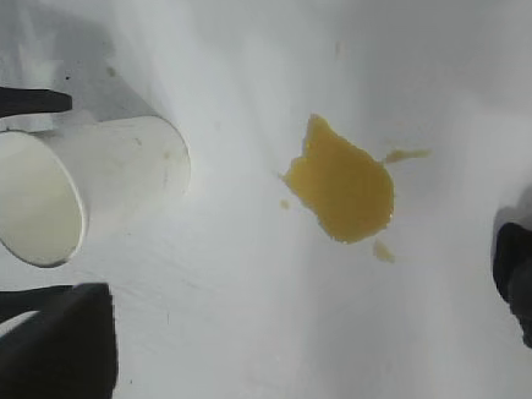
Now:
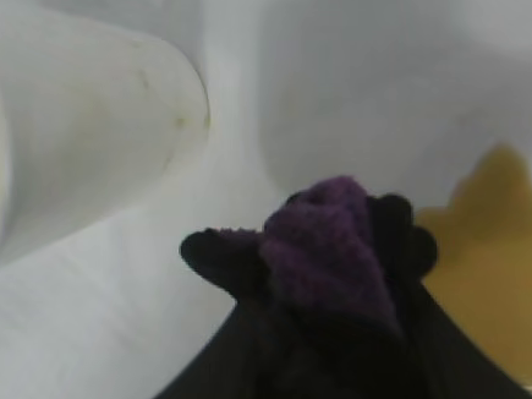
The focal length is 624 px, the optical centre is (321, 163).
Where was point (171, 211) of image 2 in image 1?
[185, 203]
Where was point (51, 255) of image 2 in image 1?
[140, 247]
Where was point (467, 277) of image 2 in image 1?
[322, 188]
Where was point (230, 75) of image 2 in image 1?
[187, 123]
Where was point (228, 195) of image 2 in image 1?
[207, 185]
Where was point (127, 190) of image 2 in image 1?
[146, 195]
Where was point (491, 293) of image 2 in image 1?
[334, 192]
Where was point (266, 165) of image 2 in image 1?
[218, 164]
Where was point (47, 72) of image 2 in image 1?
[84, 152]
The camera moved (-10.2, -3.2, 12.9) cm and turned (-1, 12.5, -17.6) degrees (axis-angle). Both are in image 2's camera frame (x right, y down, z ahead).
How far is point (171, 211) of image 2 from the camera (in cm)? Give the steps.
Match in image 1: (185, 203)
Lens distortion: small
With the camera's turn undone = (185, 203) rotated by (1, -12.5, 17.6) degrees = (30, 127)
Parallax in x = 30 - 171 = -141 px
Pixels from centre = 30 - 321 = -291 px
Depth = (focal length * move right - pixels from centre * move ahead) / parallax = (624 * (-10.2) - (-291) * 12.9) / (-141) = (-6364.8 - (-3753.9)) / (-141) = -2610.9 / (-141) = 18.5 cm
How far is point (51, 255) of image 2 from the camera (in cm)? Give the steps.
Match in image 1: (140, 247)
Lens distortion: small
With the camera's turn undone = (140, 247) rotated by (1, -12.5, 17.6) degrees = (-35, 157)
Parallax in y = 157 - 255 = -98 px
Pixels from centre = 157 - 163 = -6 px
Depth = (focal length * move down - pixels from centre * move ahead) / parallax = (624 * (-3.2) - (-6) * 12.9) / (-98) = (-1996.8 - (-77.4)) / (-98) = -1919.4 / (-98) = 19.6 cm
